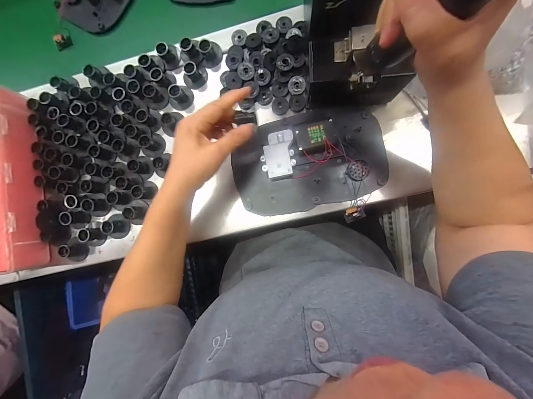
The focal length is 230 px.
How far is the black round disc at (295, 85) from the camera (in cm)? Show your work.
Edge pixels: (296, 75), (296, 95)
Actual size ≈ 3.1 cm
Apparent size = 95 - 75 = 20 px
Distance from the camera = focal length × actual size / apparent size = 230 × 3.1 / 20 = 35.6 cm
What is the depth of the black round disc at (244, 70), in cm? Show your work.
Edge pixels: (246, 61), (246, 81)
Actual size ≈ 3.2 cm
Apparent size = 81 - 61 = 20 px
Distance from the camera = focal length × actual size / apparent size = 230 × 3.2 / 20 = 36.8 cm
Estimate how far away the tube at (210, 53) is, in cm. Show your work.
Edge pixels: (208, 40), (208, 68)
Actual size ≈ 4.7 cm
Apparent size = 68 - 40 = 28 px
Distance from the camera = focal length × actual size / apparent size = 230 × 4.7 / 28 = 38.6 cm
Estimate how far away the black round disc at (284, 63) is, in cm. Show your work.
Edge pixels: (275, 63), (294, 63)
Actual size ≈ 2.9 cm
Apparent size = 294 - 275 = 19 px
Distance from the camera = focal length × actual size / apparent size = 230 × 2.9 / 19 = 35.1 cm
